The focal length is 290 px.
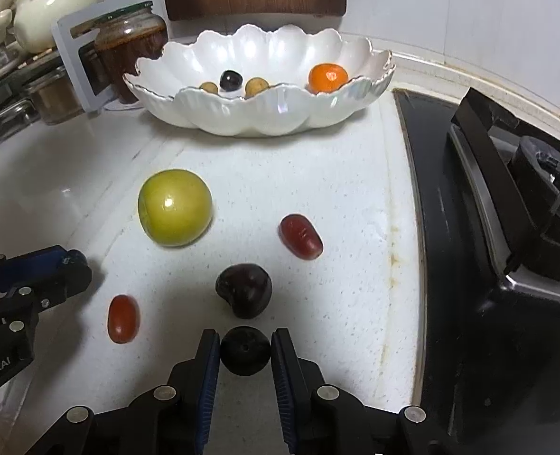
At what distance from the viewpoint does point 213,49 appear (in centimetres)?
35.3

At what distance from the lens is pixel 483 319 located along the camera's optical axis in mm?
139

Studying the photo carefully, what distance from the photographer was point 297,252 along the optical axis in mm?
172

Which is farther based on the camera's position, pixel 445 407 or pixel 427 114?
pixel 427 114

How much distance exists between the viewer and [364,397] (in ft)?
0.396

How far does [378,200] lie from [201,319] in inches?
5.79

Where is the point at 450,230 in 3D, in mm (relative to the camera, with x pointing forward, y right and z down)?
(185, 123, -1)

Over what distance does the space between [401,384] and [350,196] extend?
0.438 ft

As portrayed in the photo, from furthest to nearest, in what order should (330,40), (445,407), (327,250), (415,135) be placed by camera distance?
(330,40) → (415,135) → (327,250) → (445,407)

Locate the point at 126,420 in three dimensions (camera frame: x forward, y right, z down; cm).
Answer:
(5.3, -3.7, 4.7)

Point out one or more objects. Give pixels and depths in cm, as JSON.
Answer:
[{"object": "dark plum", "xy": [244, 351], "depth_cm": 11.4}]

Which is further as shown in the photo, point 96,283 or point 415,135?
point 415,135

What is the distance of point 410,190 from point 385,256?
0.074 m

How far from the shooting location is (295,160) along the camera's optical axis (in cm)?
24.1

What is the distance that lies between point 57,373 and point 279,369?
142 mm

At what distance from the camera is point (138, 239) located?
18.8 centimetres

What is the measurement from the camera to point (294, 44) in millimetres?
365

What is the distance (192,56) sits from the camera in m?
0.341
